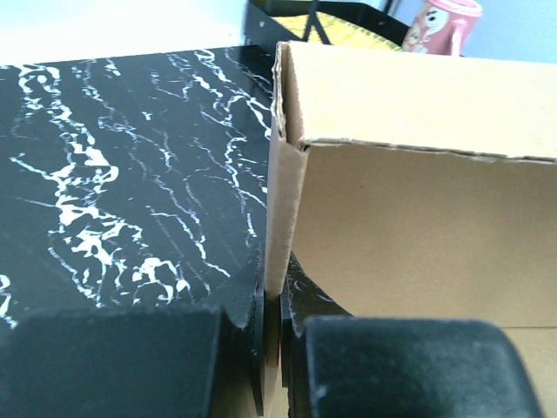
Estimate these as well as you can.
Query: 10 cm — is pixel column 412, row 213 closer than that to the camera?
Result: No
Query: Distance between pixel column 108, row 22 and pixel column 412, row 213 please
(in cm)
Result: 46.7 cm
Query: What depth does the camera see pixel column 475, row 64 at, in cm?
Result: 10.6 cm
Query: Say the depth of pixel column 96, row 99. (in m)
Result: 0.377 m
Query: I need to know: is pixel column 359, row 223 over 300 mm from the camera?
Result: No
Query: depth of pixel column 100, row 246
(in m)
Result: 0.266 m
